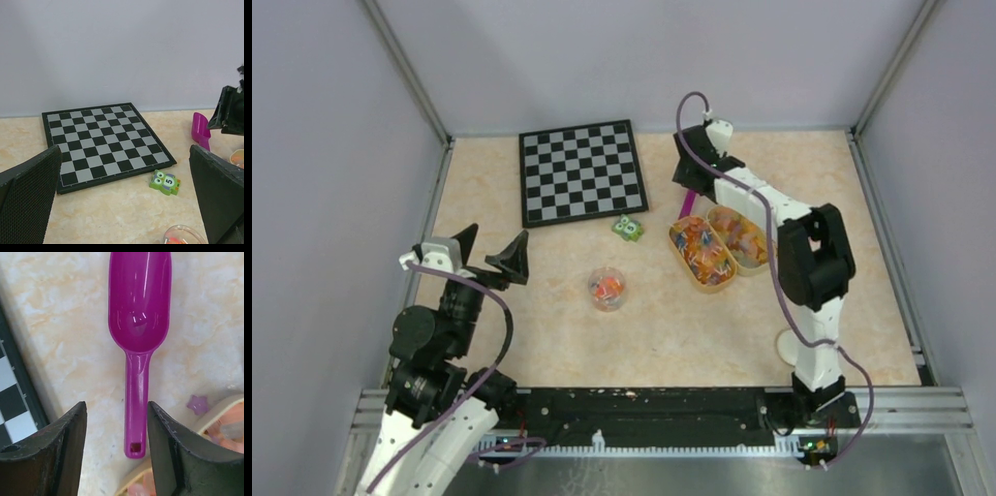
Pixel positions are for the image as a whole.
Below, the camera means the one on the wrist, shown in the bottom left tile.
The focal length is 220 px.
Along the gripper's pointing direction, the glossy magenta scoop at pixel (139,302) lies ahead of the fingertips by ten centimetres.
In the photo, the glossy magenta scoop at pixel (139,302) is found to the right of the gripper.
